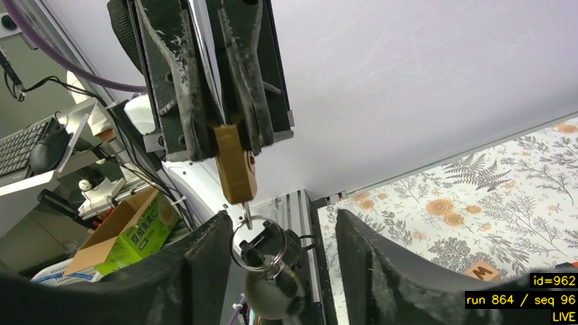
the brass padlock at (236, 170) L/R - left
